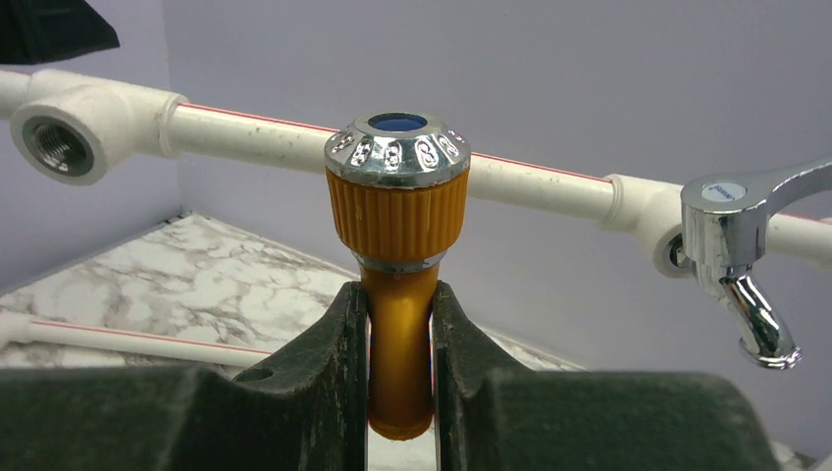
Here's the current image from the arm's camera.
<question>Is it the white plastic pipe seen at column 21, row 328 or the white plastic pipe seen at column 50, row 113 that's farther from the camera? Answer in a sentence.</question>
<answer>Given the white plastic pipe seen at column 21, row 328 and the white plastic pipe seen at column 50, row 113, the farther one from the lens is the white plastic pipe seen at column 21, row 328.</answer>
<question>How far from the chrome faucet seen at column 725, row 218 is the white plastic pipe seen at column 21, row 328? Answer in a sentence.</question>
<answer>A string stretched from the white plastic pipe seen at column 21, row 328 to the chrome faucet seen at column 725, row 218 would measure 0.724 metres.</answer>
